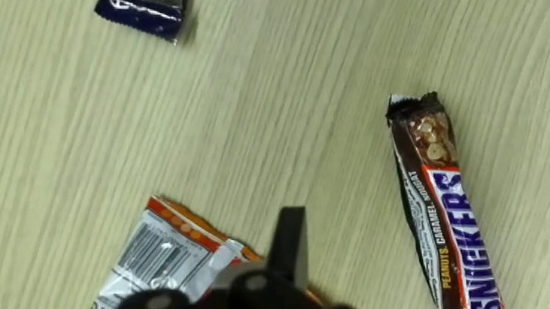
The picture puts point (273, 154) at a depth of 0.30 metres.
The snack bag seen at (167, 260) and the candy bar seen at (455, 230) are 0.14 metres apart.
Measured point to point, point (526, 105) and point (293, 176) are 0.13 metres apart.
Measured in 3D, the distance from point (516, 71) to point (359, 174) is 0.10 metres.
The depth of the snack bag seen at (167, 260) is 0.29 metres.
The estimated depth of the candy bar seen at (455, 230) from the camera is 0.25 metres.
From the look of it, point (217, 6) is 0.31 metres from the camera.
